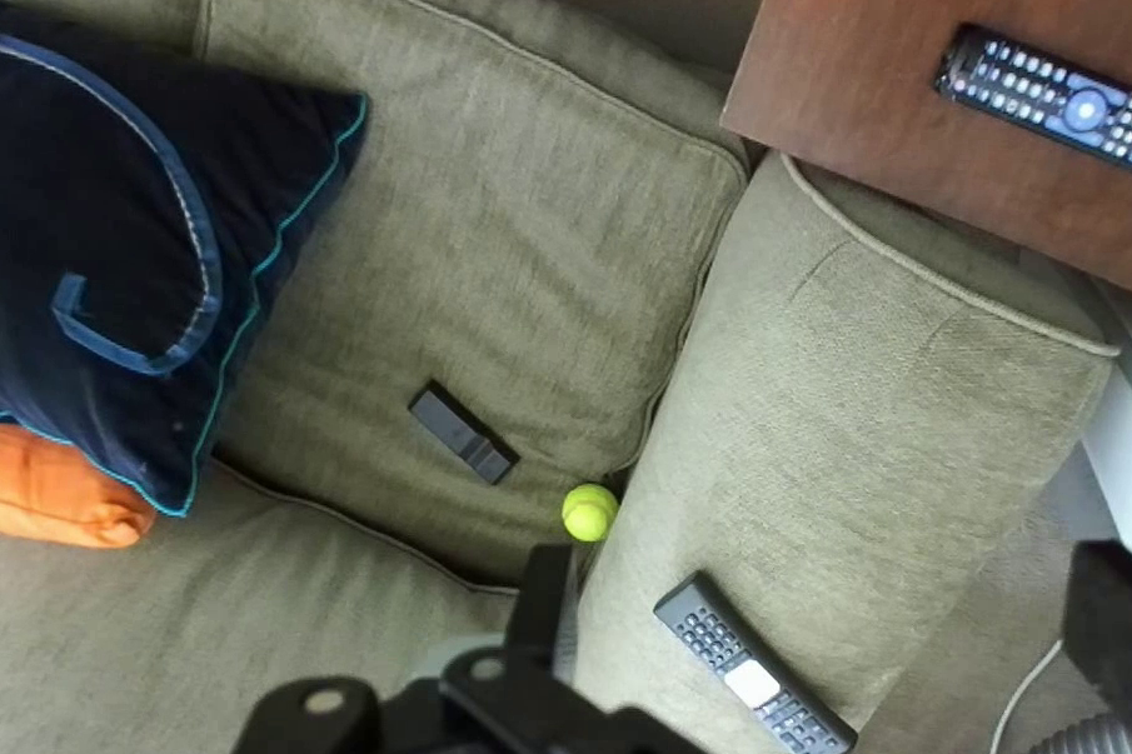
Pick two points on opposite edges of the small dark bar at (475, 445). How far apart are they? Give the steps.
Real span: about 12.5 cm
Edges: (417, 392), (507, 474)
Span in pixels = sqrt((507 - 417)^2 + (474 - 392)^2) = 122 px
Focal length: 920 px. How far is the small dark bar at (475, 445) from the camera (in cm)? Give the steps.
Distance from the camera = focal length * real span / span in pixels = 920 * 12.5 / 122 = 94.3 cm
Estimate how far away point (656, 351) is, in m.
0.936
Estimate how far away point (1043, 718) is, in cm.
147.6
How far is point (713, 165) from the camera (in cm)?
86.0
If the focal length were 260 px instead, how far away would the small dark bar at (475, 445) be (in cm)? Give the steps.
Distance from the camera = focal length * real span / span in pixels = 260 * 12.5 / 122 = 26.6 cm
